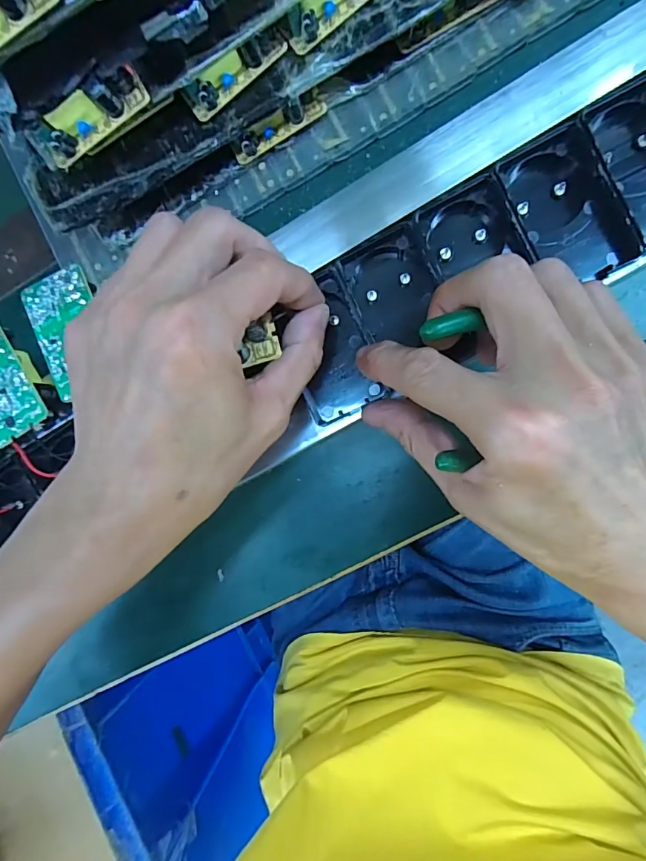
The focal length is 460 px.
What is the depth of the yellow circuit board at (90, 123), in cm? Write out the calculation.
Edge pixels: (49, 148), (140, 78)
Actual span ~ 6.0 cm
Span in the image = sqrt((140 - 49)**2 + (148 - 78)**2) = 115 px
Distance from the camera = focal length * actual span / span in the image = 460 * 6.0 / 115 = 24.0 cm
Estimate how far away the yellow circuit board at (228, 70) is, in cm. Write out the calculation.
Edge pixels: (190, 109), (277, 32)
Actual span ~ 6.6 cm
Span in the image = sqrt((277 - 190)**2 + (109 - 32)**2) = 116 px
Distance from the camera = focal length * actual span / span in the image = 460 * 6.6 / 116 = 26.2 cm
